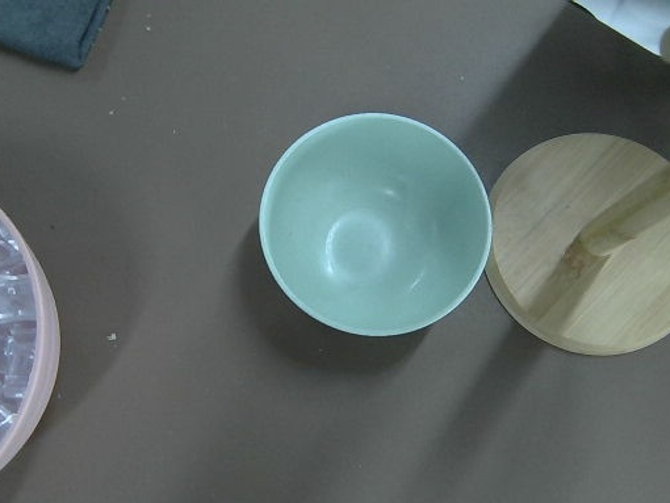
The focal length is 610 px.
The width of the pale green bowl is 13 cm.
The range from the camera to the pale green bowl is 40 cm.
